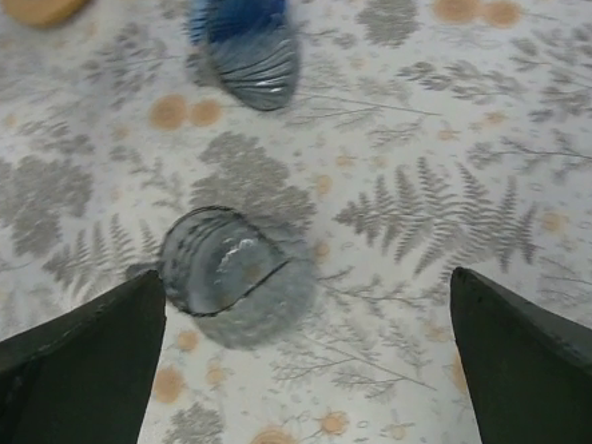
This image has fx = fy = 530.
[request] From where the camera stands, is the surface at 100,154 or the surface at 139,425 closer?
1) the surface at 100,154 2) the surface at 139,425
[reply] 2
[request] From where the camera stands, is the surface at 202,277 or the surface at 520,345 closer?
1) the surface at 202,277 2) the surface at 520,345
[reply] 2
[request] From this vantage point, how far off is the surface at 312,134?
1) 65.8 cm 2) 46.6 cm
[reply] 2
